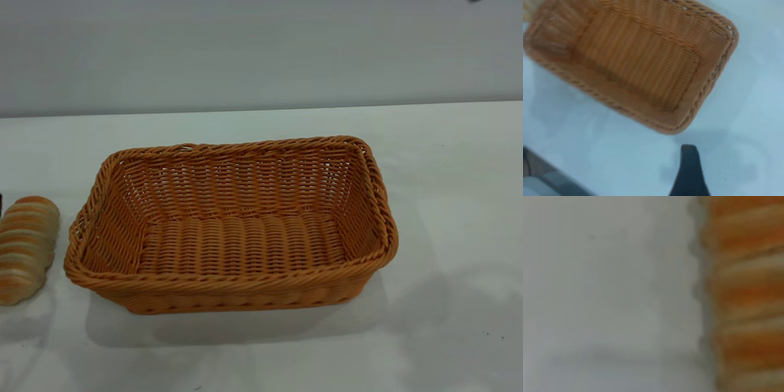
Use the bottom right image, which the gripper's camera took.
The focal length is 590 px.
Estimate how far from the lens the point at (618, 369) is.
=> around 171 millimetres
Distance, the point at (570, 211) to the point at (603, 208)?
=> around 10 millimetres
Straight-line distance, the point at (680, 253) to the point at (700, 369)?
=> around 35 millimetres
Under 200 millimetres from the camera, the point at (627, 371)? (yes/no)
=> yes
